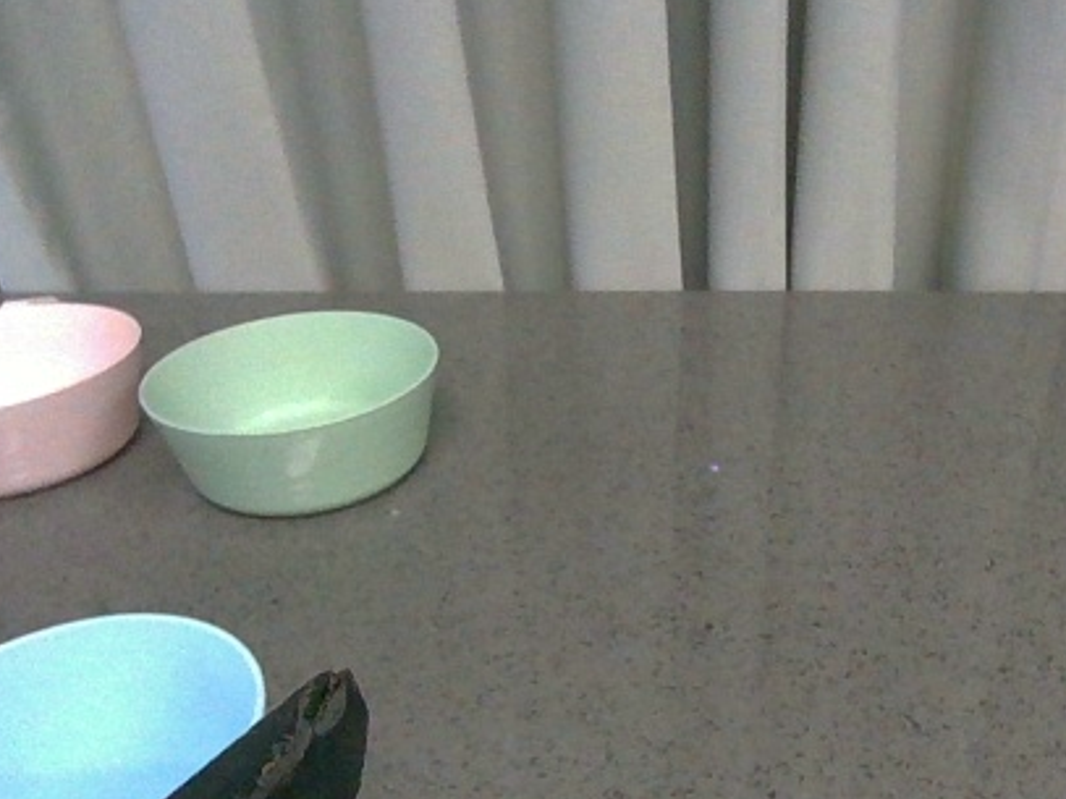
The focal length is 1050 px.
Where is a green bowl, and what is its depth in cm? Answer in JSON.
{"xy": [260, 412], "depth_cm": 47.8}
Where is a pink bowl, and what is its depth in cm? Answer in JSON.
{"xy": [45, 417], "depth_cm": 41.3}
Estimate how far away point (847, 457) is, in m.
0.455
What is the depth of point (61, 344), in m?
0.487
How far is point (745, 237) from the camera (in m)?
0.611
